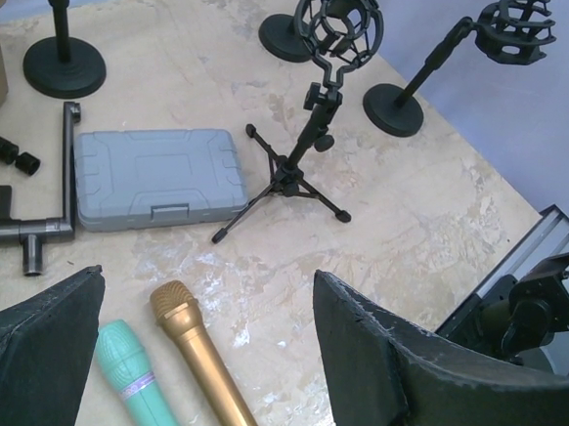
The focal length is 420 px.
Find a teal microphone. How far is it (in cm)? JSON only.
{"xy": [119, 350], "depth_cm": 39.5}
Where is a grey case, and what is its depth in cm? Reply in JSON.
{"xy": [156, 177], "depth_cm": 49.0}
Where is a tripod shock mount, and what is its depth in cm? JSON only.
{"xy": [338, 16], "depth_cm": 41.9}
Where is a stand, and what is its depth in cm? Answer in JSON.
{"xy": [65, 68], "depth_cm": 57.3}
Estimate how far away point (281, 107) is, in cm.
66.5
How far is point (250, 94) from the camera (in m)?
0.66
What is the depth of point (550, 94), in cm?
64.1
